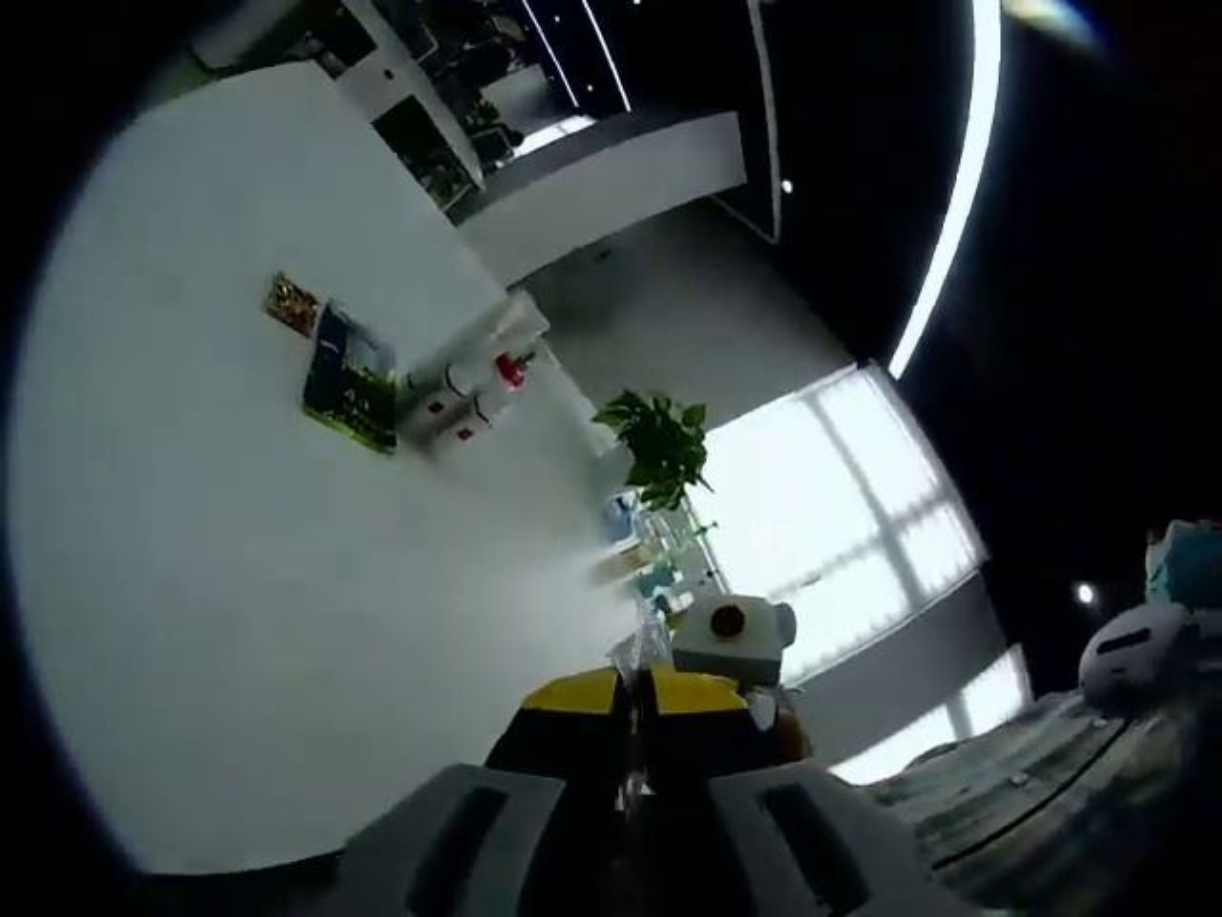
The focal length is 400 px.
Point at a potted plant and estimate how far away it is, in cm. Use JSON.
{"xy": [659, 430], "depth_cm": 116.1}
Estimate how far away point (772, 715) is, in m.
0.18
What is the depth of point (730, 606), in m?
0.26
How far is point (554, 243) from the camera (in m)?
2.51
